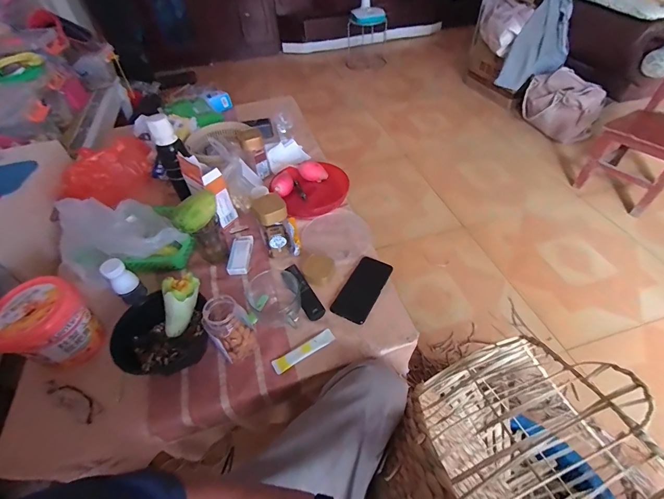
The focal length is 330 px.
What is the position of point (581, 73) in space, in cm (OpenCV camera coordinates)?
(133.1, -93.6, 175.5)

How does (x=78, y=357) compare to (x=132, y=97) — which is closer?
(x=78, y=357)

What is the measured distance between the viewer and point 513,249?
130.1cm

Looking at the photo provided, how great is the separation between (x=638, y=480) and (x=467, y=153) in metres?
1.420

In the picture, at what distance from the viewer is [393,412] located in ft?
1.691

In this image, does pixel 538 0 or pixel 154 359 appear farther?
pixel 538 0

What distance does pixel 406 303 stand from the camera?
1.186 metres

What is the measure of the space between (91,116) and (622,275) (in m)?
2.177

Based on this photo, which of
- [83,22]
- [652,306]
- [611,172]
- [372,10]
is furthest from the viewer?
[372,10]

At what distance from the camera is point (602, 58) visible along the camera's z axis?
1672 millimetres

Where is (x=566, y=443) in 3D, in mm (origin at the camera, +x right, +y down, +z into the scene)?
(530, 438, 742)

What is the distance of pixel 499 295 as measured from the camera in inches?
46.58

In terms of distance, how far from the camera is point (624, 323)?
1075mm

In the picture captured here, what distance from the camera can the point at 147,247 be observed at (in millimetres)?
658

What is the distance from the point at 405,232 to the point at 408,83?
4.238 feet

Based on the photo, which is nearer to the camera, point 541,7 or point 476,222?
point 476,222

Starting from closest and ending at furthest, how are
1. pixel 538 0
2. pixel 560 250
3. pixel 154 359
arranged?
pixel 154 359 → pixel 560 250 → pixel 538 0

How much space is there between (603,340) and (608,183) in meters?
0.840

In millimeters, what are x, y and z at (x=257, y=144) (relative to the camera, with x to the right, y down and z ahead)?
(-205, -290, 909)

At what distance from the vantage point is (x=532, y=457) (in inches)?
30.31

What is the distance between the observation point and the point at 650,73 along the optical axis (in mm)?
1589

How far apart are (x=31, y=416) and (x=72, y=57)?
4.769 ft

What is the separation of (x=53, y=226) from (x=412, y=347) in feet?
3.118
